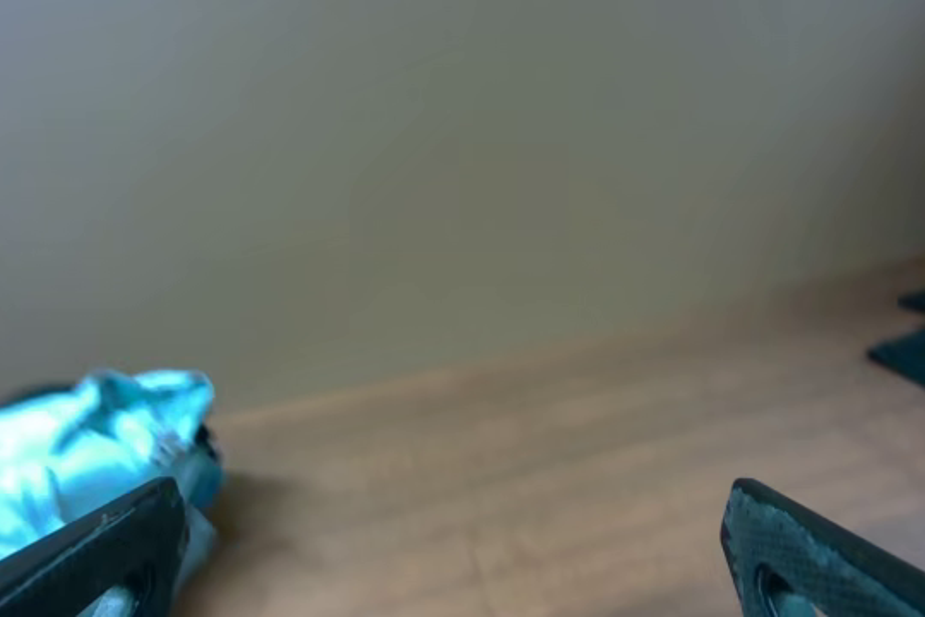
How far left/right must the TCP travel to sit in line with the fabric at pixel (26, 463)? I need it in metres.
0.280 left

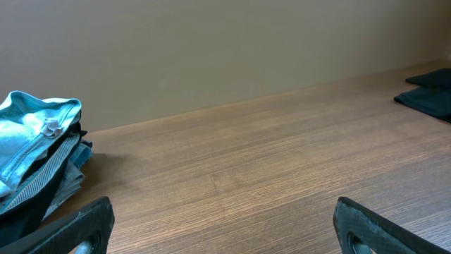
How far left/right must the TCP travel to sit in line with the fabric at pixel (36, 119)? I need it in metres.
0.265 left

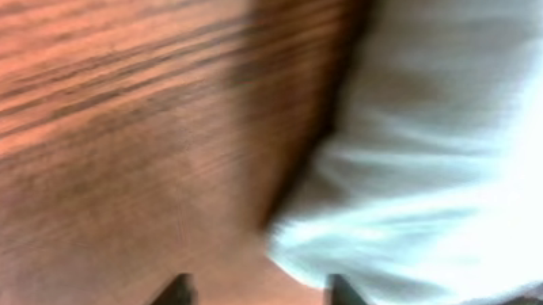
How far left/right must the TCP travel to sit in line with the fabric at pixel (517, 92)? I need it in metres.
0.050 right

